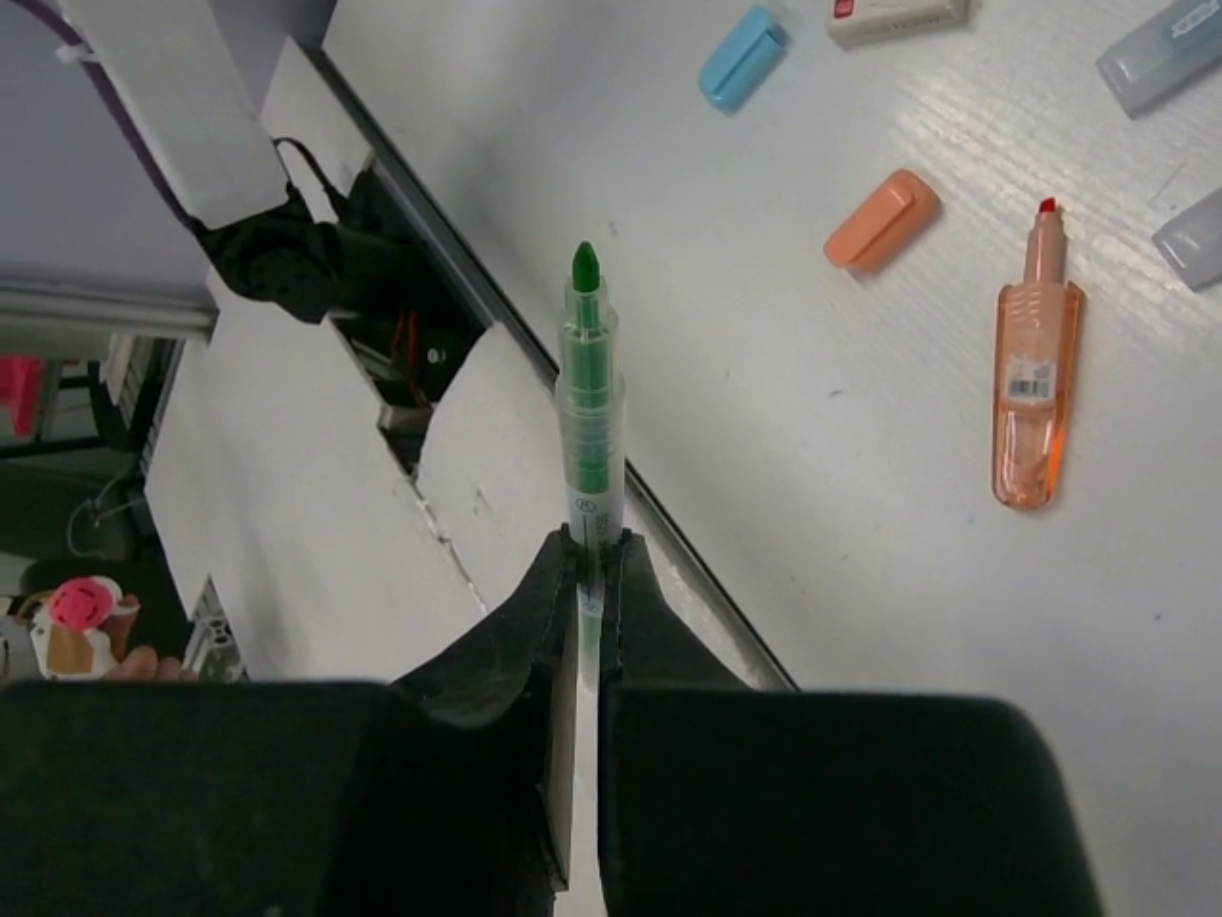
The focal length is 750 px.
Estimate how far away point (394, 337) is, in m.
0.536
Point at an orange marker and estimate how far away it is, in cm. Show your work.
Pixel: (1037, 363)
Endpoints: (1019, 510), (1050, 200)
Apparent span = sqrt((1050 - 1019)^2 + (510 - 200)^2) = 312 px
Real span: about 11.3 cm
Depth = focal length * real span / apparent span = 750 * 11.3 / 312 = 27.2 cm
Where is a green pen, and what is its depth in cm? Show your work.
Pixel: (589, 411)
Endpoints: (556, 396), (623, 396)
Apparent span = 623 - 556 = 67 px
Real span: about 1.1 cm
Depth = focal length * real span / apparent span = 750 * 1.1 / 67 = 12.3 cm
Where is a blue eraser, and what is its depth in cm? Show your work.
Pixel: (741, 54)
Endpoints: (722, 43), (765, 78)
Apparent span = sqrt((765 - 722)^2 + (78 - 43)^2) = 55 px
Real span: about 2.6 cm
Depth = focal length * real span / apparent span = 750 * 2.6 / 55 = 35.5 cm
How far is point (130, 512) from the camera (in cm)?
234.9
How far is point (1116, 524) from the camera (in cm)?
26.4
